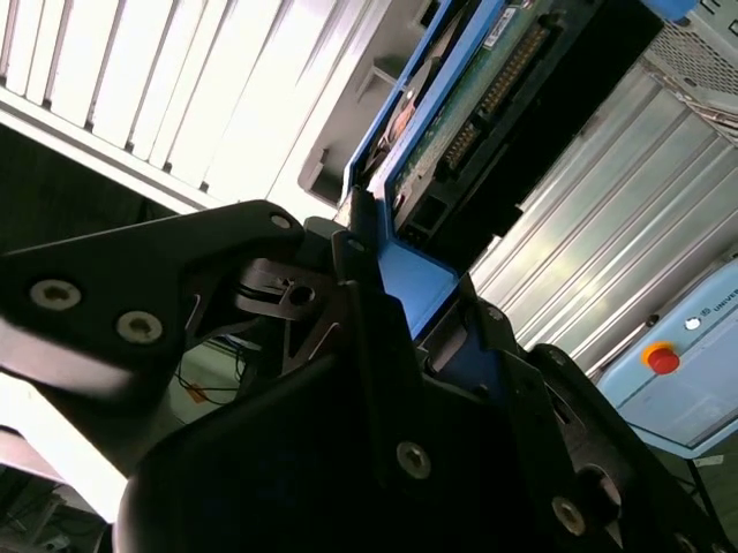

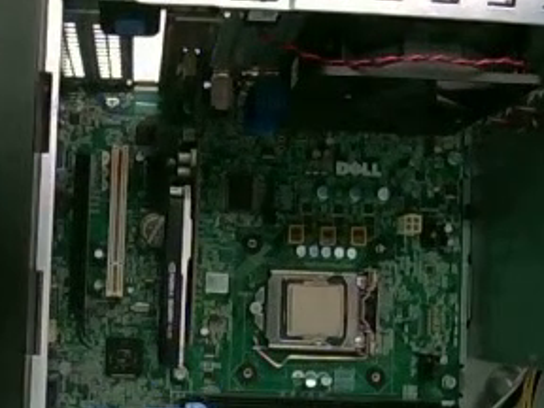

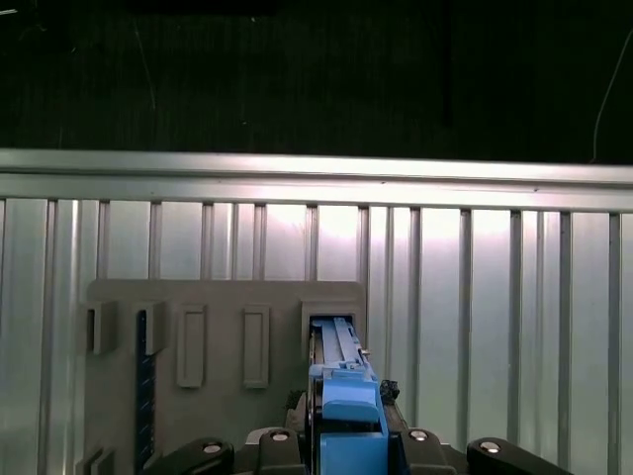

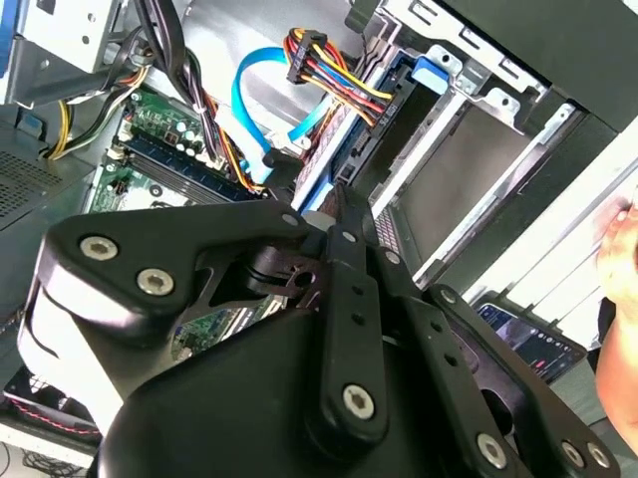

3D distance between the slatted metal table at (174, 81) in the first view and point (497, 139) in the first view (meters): 0.391
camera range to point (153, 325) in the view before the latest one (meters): 0.267
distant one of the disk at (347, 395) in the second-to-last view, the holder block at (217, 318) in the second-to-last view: holder block
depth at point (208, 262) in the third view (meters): 0.296
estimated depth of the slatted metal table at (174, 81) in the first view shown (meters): 0.414
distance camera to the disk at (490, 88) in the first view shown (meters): 0.114
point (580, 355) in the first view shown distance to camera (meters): 0.570
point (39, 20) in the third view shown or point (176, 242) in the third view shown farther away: point (39, 20) in the third view shown
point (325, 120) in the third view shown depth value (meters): 1.111
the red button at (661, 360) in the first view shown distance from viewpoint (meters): 0.495
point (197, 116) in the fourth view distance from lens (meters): 0.333
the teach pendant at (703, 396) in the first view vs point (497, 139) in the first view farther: teach pendant at (703, 396) in the first view
